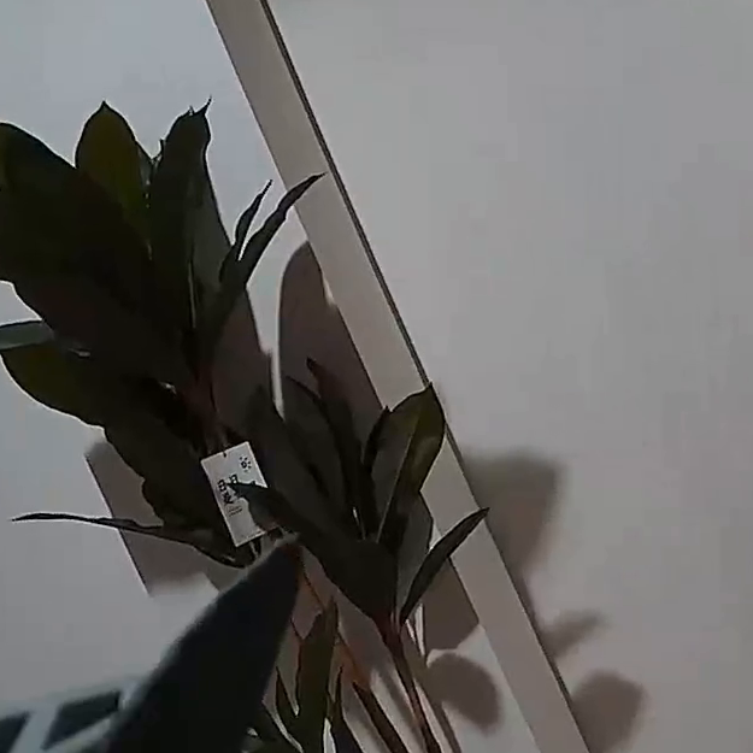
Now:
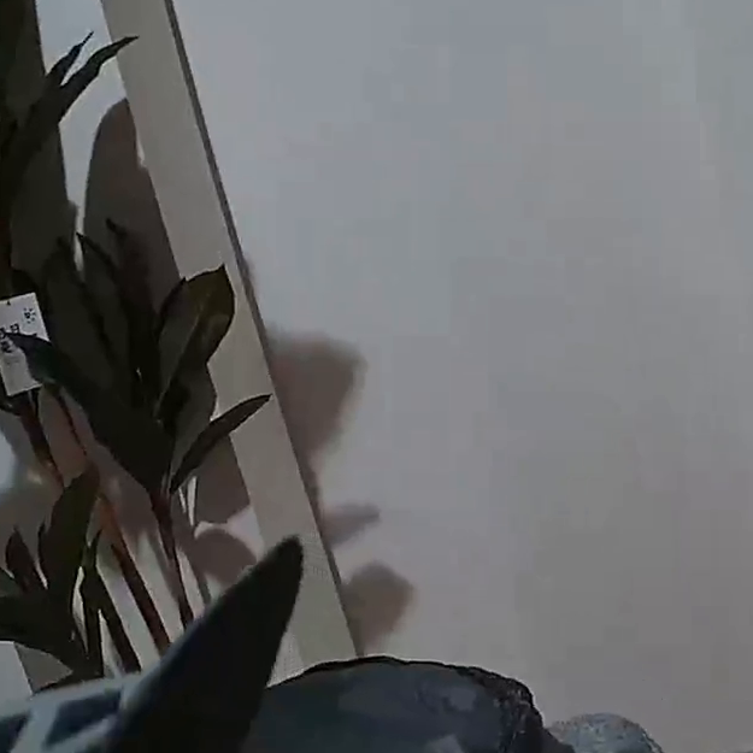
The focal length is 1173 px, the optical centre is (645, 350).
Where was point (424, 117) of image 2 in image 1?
[589, 218]
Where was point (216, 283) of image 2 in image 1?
[422, 406]
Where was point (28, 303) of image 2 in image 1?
[243, 452]
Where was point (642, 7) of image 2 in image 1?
out of view
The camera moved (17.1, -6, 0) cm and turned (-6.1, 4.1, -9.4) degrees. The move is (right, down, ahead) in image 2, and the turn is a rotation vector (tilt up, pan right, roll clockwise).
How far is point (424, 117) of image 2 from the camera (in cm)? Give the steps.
Same point in image 1: (589, 218)
Lens distortion: small
With the camera's turn undone = (589, 218) rotated by (6.1, -4.1, 9.4) degrees = (536, 74)
Parallax in x = 536 - 424 = 112 px
Pixels from centre = 536 - 645 = -109 px
Depth = (focal length × move right - pixels from centre × move ahead) / parallax = (1173 × 17.1 - (-109) × 0) / 112 = (20058.3 - 0) / 112 = 20058.3 / 112 = 179.1 cm
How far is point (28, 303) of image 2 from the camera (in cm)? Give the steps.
Same point in image 1: (243, 452)
Lens distortion: too large to triangulate
Depth ≈ 153.2 cm
